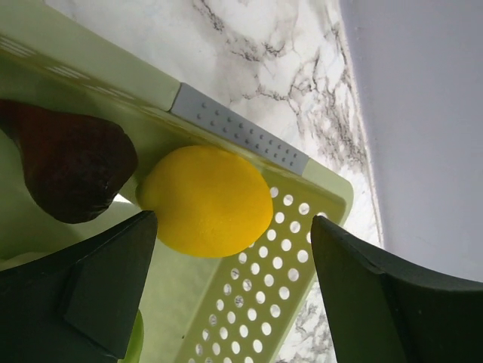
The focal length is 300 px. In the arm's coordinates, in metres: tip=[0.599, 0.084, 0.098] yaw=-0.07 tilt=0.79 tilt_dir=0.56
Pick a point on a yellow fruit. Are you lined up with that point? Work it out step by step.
Yellow fruit: at (208, 197)
Going straight down, the gripper lands at: (219, 214)
Offset right in the picture: about -0.004 m
Offset up in the picture: about 0.009 m
Picture right, in the arm's axes = (cos(yaw), sin(yaw)) = (cos(-0.07), sin(-0.07)) = (0.998, -0.070)
Picture up, in the arm's axes = (-sin(yaw), cos(yaw)) = (0.070, 0.998)
Move = offset right * picture right + offset up * picture up = -0.004 * (0.998, -0.070) + 0.009 * (0.070, 0.998) = (-0.003, 0.009) m
New position = tip + move = (0.599, 0.084) + (-0.003, 0.009) = (0.596, 0.093) m
Length of the move = sqrt((-0.003)^2 + 0.009^2) = 0.009 m
Lined up (within 0.02 m)? 0.009 < 0.02, so yes
